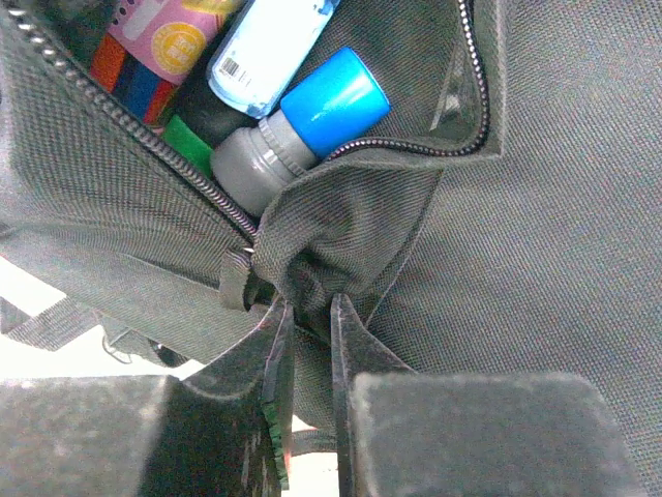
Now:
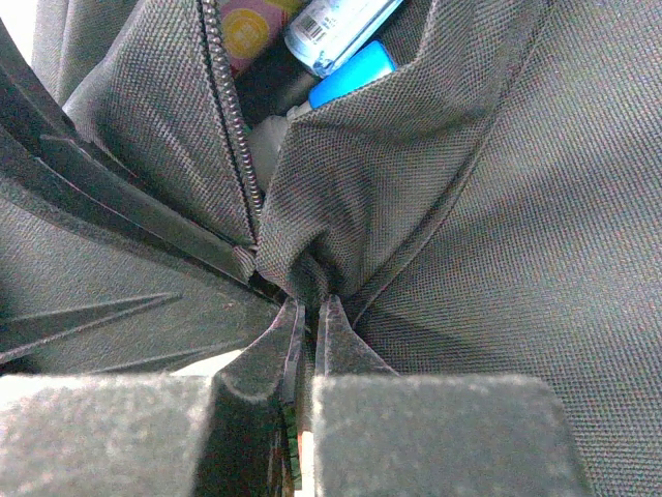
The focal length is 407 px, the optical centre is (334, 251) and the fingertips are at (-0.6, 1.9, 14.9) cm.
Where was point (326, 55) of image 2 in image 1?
[259, 99]
